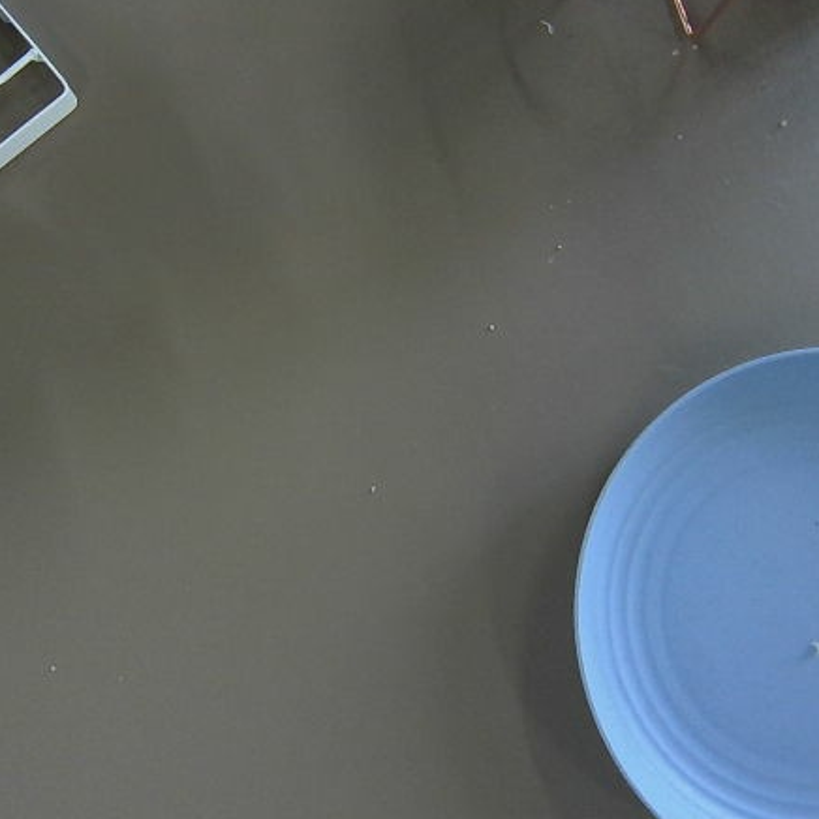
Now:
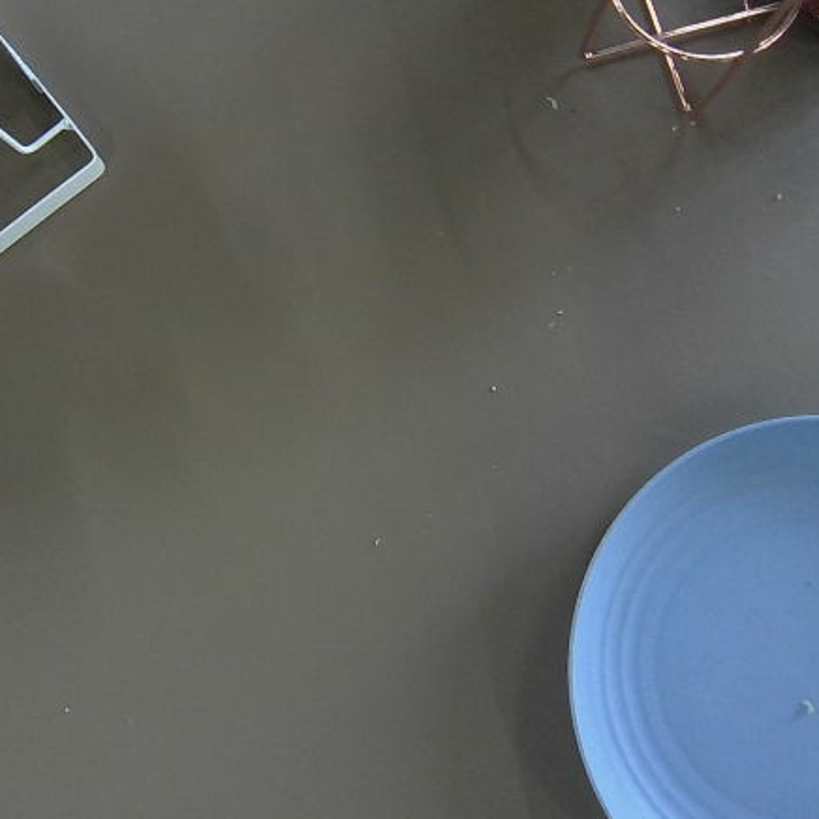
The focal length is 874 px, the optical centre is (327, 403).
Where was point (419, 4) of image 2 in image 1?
out of view
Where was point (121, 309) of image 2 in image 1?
[98, 250]
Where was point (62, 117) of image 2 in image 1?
[31, 47]
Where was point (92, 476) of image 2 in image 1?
[73, 426]
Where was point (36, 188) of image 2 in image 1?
[5, 124]
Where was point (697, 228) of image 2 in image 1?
[700, 157]
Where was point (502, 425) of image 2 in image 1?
[500, 365]
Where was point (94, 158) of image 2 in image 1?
[66, 91]
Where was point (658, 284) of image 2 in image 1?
[660, 216]
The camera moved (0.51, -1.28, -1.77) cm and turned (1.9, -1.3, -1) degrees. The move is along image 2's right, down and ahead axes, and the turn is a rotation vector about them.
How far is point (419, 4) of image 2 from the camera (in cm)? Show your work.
Match in image 1: out of view, so can't triangulate
Depth ≈ 44.5 cm
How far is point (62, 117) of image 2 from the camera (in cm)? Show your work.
Match in image 1: (31, 47)
Lens distortion: small
Corrected for the turn = (31, 47) rotated by (-1.9, 1.3, 1) degrees = (62, 78)
Shift in y = 78 - 117 = -39 px
Pixels from centre = 78 - 403 = -325 px
Depth = (focal length * move down - pixels from centre * move ahead) / shift = (874 * (-1.28) - (-325) * (-1.77)) / (-39) = (-1118.72 - 575.25) / (-39) = -1693.97 / (-39) = 43.4 cm
